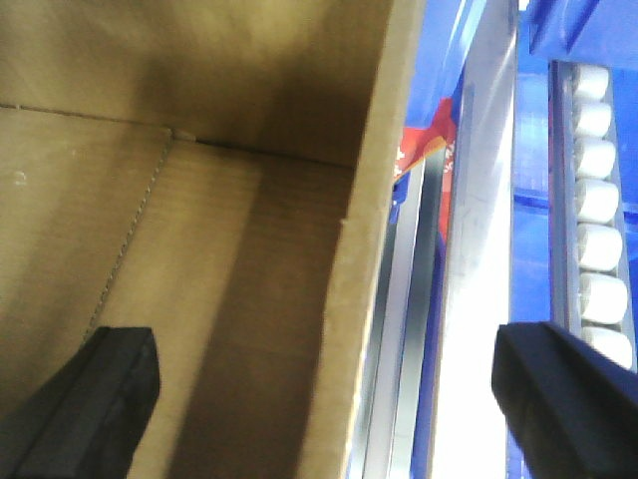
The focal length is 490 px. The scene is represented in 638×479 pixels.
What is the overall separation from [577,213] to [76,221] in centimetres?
33.9

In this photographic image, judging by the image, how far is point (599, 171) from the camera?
36.4 centimetres

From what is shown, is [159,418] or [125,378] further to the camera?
[159,418]

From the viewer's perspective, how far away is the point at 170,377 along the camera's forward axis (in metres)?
0.280

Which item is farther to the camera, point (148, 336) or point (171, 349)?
point (171, 349)

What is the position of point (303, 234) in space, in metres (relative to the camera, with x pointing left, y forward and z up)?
(0.010, 0.320, -0.007)

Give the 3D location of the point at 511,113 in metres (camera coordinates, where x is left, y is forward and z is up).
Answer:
(-0.136, 0.350, 0.078)

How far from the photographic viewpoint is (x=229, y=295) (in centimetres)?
30.1

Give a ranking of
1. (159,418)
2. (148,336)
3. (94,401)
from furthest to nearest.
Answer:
(159,418), (148,336), (94,401)

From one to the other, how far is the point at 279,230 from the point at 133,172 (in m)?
0.109

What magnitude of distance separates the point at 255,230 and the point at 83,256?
107 millimetres

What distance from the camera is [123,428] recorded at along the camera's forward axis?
8.9cm

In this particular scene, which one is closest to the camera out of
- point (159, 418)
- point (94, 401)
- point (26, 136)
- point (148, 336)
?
point (94, 401)

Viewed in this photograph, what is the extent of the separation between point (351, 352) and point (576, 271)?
11.67 inches

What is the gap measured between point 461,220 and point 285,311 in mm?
126

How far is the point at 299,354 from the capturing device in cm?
28.6

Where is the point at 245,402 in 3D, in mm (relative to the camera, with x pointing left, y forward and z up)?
(40, 276, -99)

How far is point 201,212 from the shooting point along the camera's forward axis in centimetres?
32.6

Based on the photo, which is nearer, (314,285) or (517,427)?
(517,427)

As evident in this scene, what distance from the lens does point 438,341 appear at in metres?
0.287

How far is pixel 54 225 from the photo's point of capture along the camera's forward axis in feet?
1.047

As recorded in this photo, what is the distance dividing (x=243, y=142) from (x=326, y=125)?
69mm

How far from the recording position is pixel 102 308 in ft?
0.965
